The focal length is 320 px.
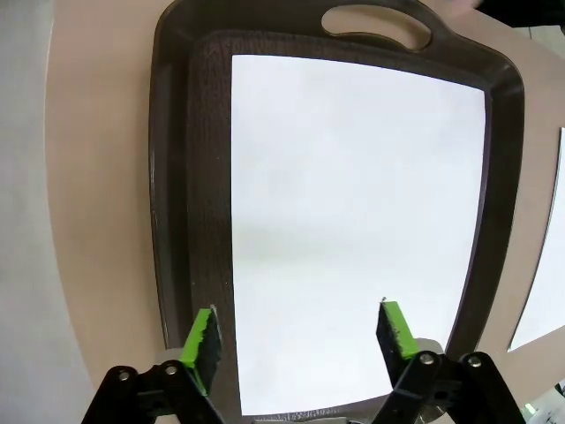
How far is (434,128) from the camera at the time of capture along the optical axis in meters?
0.22

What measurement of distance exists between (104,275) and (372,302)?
0.21 m

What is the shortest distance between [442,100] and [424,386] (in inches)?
8.31

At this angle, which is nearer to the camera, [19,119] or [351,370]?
[19,119]

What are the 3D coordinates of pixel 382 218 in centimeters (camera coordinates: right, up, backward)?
(7.5, -0.2, -23.1)

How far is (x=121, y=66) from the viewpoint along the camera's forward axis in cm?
17.7

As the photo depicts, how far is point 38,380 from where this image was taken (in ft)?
0.72

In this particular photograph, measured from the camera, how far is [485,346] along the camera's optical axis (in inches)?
12.35

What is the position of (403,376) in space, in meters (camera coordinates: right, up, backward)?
(0.041, -0.054, -0.092)

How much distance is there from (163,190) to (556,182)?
405mm

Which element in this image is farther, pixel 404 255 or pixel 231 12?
pixel 404 255

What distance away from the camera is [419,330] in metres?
0.27

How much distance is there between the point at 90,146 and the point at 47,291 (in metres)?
0.12

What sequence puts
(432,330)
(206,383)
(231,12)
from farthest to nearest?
(432,330) → (231,12) → (206,383)

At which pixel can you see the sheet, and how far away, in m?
(353, 222), 0.227 m

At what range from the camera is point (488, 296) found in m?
0.26

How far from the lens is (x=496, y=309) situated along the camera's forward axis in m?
0.30

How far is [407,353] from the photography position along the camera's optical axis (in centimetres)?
10.7
